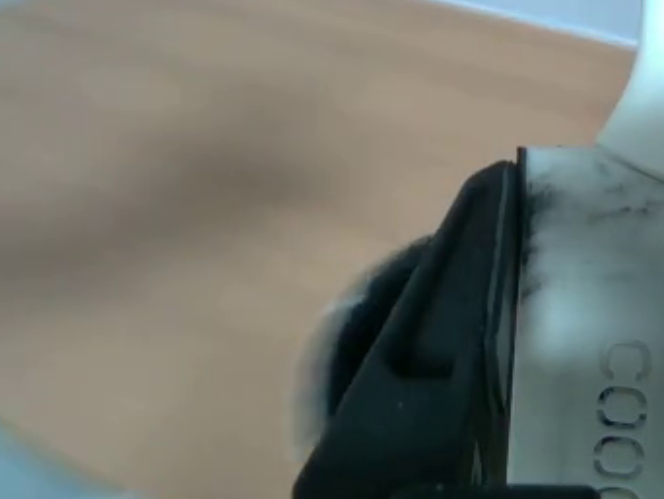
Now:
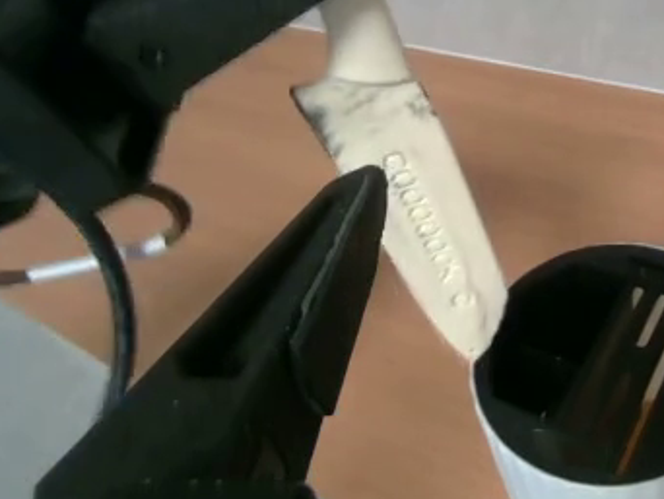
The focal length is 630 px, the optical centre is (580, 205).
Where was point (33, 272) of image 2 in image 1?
out of view
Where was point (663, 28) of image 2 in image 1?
out of view
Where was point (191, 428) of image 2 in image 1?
on the gripper
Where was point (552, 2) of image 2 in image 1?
out of view
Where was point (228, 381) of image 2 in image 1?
on the gripper
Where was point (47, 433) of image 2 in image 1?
out of view
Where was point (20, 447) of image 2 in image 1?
out of view
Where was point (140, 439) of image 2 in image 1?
on the gripper
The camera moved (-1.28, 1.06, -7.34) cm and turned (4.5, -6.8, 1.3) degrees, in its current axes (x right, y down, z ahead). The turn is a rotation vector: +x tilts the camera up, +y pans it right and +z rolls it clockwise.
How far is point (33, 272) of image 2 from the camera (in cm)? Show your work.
Same point in image 1: out of view, so can't triangulate
Depth ~ 75.6 cm
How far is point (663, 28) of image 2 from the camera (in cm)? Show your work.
Same point in image 1: out of view, so can't triangulate
Depth ~ 72.8 cm
